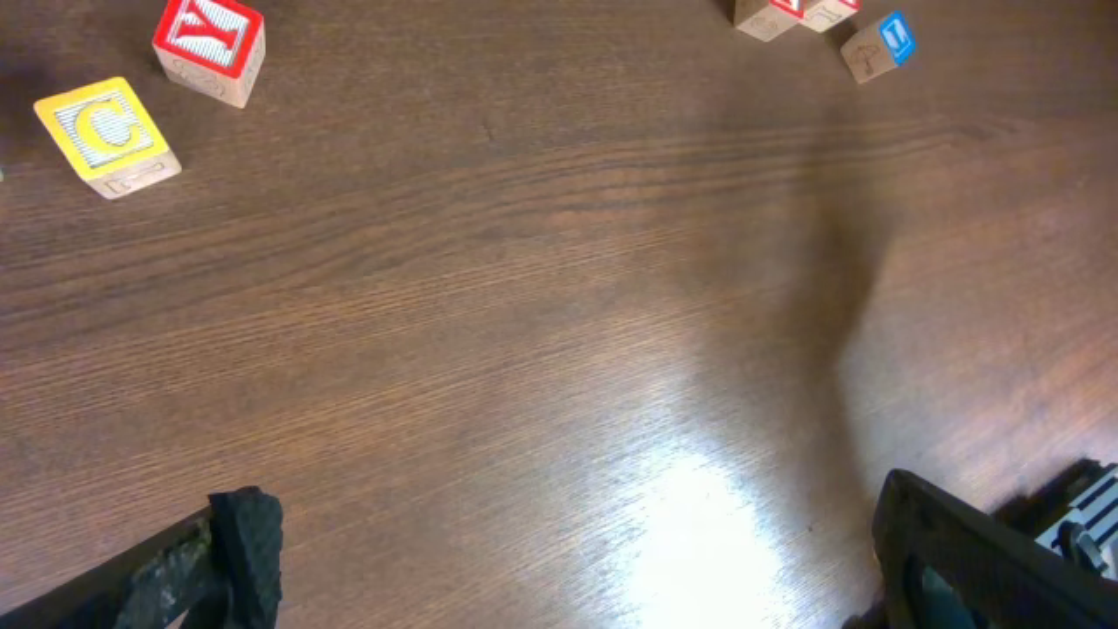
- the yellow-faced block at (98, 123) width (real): 1.2 inches
